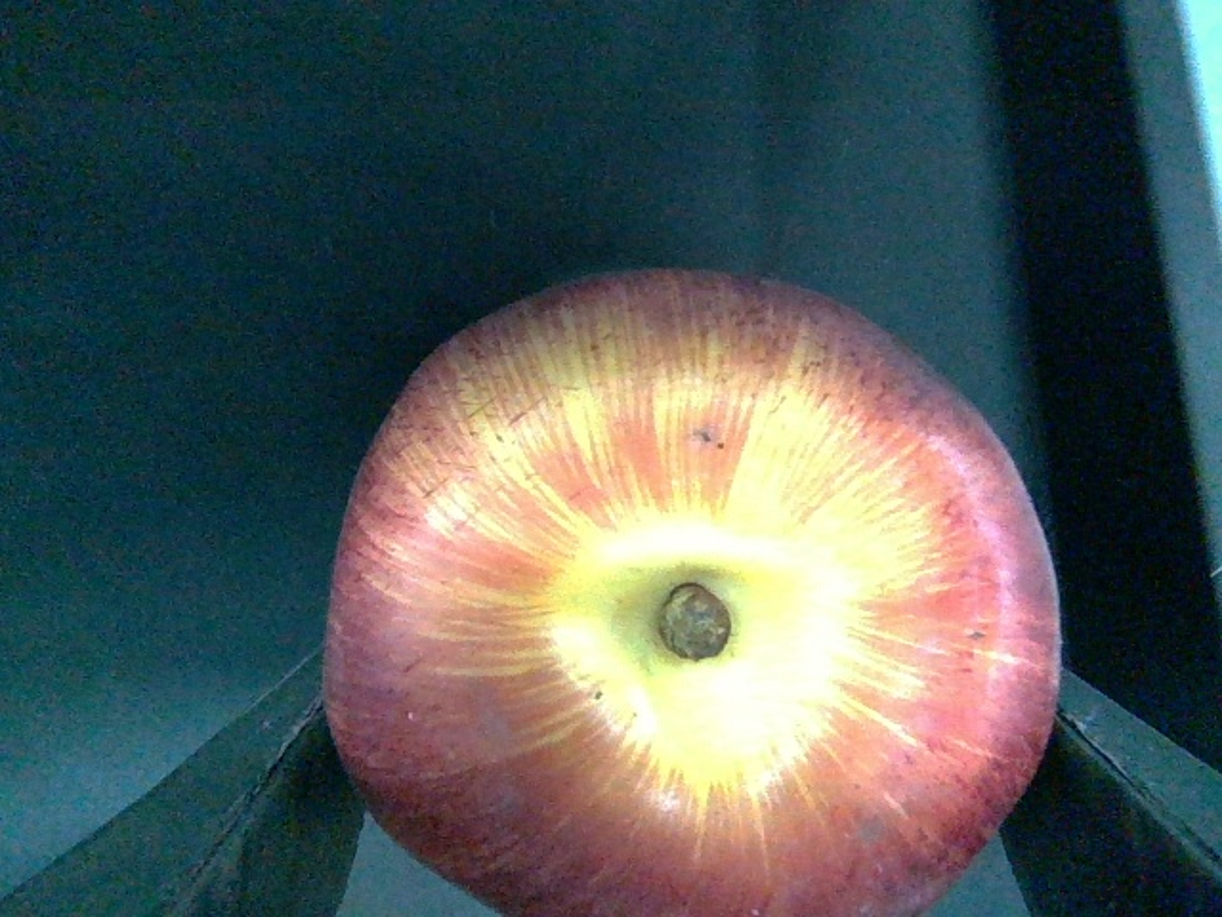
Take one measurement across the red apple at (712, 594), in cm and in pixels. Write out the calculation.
Actual span ≈ 6.7 cm
Edges: (333, 594), (1054, 594)
Apparent span = 1054 − 333 = 721 px
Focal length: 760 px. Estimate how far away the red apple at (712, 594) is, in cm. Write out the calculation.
Depth = focal length × actual span ÷ apparent span = 760 × 6.7 ÷ 721 = 7.1 cm
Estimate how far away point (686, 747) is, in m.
0.07
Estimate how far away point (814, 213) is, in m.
0.33
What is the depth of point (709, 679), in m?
0.07
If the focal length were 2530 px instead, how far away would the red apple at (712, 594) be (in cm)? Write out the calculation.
Depth = focal length × actual span ÷ apparent span = 2530 × 6.7 ÷ 721 = 23.5 cm
